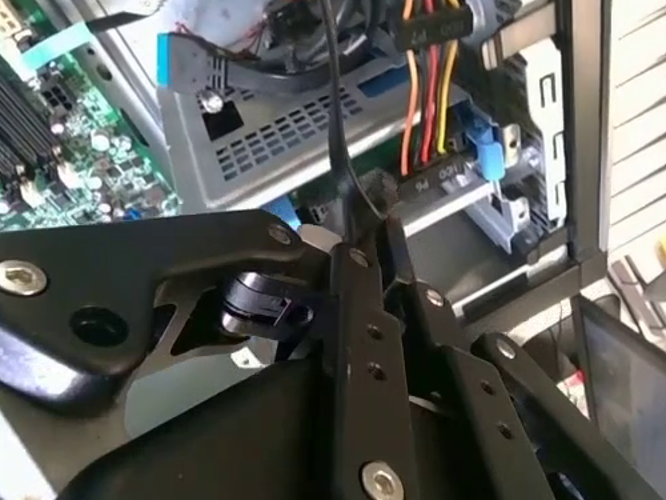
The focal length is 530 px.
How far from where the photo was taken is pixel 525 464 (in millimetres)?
76

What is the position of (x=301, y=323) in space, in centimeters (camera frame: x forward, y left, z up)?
(11.2, 0.7, -1.5)

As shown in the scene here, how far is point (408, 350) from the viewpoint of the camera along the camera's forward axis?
0.368ft

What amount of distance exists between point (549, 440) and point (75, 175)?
257mm

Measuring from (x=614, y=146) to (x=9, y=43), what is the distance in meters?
0.440

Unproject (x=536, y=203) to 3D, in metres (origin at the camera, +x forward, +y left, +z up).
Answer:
(0.206, -0.080, 0.018)

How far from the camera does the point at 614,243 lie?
1.757 feet

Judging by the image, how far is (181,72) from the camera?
0.221 m

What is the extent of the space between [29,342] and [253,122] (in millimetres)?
166

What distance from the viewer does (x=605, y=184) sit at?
194 millimetres

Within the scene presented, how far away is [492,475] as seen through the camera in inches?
2.81

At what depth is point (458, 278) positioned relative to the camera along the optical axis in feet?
0.761

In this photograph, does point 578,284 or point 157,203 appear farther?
point 157,203

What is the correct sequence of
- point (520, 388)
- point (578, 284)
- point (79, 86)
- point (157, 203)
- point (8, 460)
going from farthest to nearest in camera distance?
point (157, 203) → point (79, 86) → point (578, 284) → point (520, 388) → point (8, 460)

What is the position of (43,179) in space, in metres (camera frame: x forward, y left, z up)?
(0.277, 0.152, 0.037)

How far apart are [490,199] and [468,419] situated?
158 mm

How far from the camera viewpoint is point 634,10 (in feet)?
1.191

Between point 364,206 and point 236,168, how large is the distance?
2.65 inches

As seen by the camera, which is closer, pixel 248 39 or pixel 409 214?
pixel 409 214

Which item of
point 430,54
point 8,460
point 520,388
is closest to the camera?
point 8,460

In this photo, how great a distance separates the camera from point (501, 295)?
0.730ft

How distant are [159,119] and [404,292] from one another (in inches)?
8.72

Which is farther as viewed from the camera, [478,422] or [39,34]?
[39,34]
